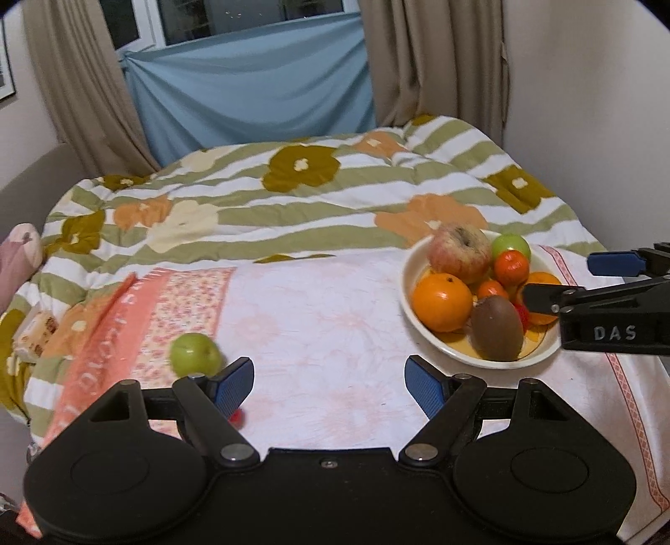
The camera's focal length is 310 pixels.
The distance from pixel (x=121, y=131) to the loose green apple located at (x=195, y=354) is 1.43 m.
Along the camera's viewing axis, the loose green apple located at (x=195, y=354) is 0.27 m out.
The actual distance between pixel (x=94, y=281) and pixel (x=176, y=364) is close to 0.77 m.
